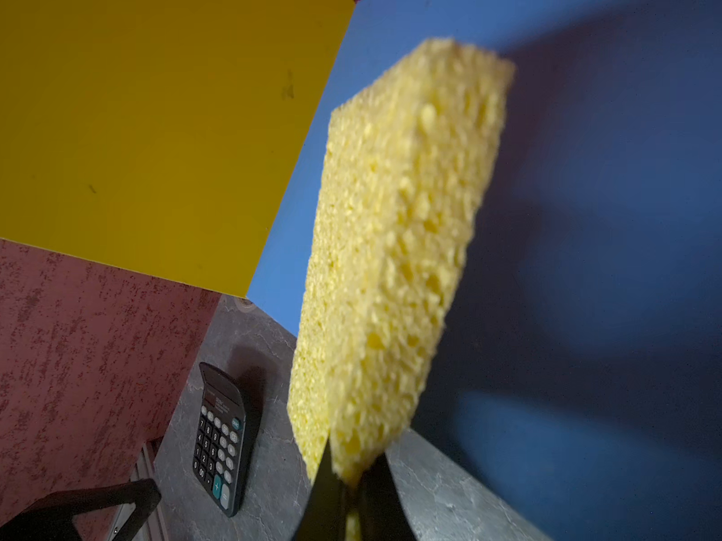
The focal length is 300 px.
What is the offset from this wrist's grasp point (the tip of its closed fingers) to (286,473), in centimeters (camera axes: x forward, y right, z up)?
(23.1, -7.5, -15.4)

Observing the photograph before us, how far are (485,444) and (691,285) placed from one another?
0.204 ft

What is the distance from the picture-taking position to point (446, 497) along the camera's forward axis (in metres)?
0.228

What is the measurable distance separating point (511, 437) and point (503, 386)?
1.3cm

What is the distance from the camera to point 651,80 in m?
0.088

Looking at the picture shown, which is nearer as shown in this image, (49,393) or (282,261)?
(282,261)

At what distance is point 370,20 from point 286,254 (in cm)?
14.5

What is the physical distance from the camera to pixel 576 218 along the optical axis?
0.299 feet

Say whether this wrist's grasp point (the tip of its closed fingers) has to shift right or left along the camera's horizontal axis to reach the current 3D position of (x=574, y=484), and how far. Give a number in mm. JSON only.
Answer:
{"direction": "right", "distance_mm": 58}

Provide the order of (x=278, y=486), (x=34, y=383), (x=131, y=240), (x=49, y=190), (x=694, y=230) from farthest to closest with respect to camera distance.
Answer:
(x=34, y=383) → (x=278, y=486) → (x=131, y=240) → (x=49, y=190) → (x=694, y=230)

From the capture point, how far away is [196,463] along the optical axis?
40.6 centimetres

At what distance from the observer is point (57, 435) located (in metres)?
0.466

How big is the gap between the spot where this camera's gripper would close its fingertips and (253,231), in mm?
134

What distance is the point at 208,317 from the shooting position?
585 mm

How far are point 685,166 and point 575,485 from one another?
0.259 feet

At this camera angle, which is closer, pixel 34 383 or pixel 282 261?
pixel 282 261

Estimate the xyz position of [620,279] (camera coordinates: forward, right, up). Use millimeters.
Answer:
(82, 67, -2)

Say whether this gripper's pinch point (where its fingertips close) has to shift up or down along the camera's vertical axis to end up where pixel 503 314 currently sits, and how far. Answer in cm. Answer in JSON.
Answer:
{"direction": "up", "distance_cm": 3.6}

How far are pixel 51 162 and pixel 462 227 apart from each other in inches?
6.52

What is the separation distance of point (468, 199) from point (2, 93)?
0.171 m

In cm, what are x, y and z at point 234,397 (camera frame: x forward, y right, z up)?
(36.2, -15.3, -14.3)

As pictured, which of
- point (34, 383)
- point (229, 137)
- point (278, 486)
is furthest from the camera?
point (34, 383)

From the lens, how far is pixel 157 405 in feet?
1.844

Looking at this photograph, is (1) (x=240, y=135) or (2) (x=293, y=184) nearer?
(1) (x=240, y=135)

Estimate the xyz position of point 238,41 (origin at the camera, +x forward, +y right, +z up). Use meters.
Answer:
(0.158, -0.067, 0.117)

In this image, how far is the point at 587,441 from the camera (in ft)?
0.258

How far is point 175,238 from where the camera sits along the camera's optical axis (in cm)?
16.0
